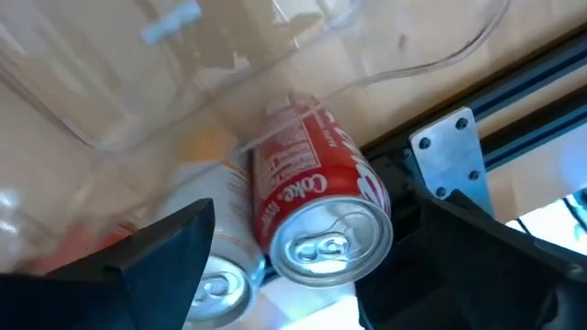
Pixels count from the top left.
* **end effector tip to the red Coke can seen at (315,215) distance:** 1.8 cm
